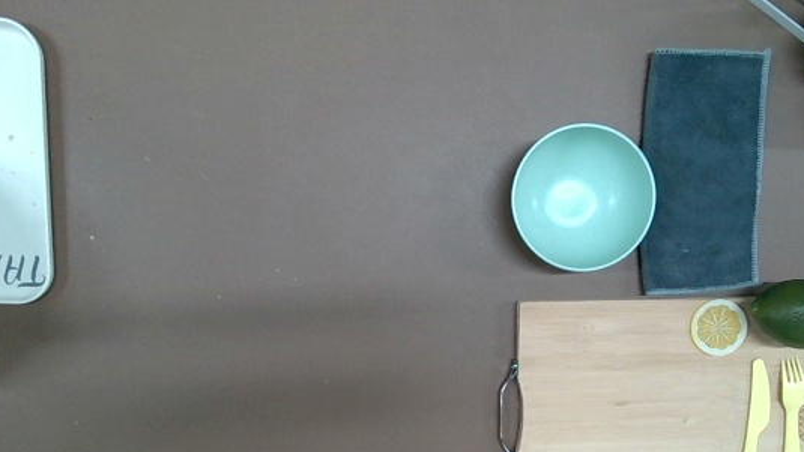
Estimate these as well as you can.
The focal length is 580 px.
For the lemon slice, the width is 0.056 m.
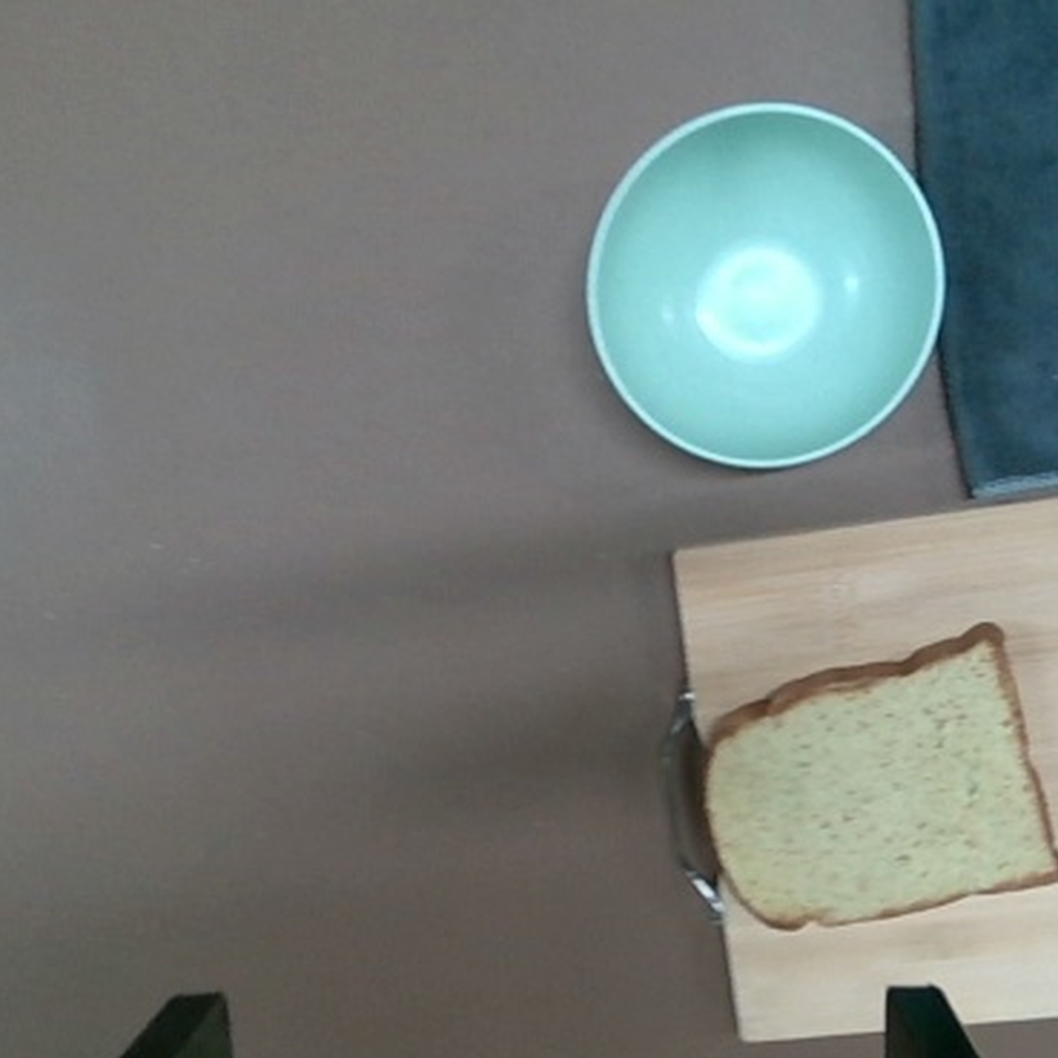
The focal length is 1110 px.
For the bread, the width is 0.139 m.
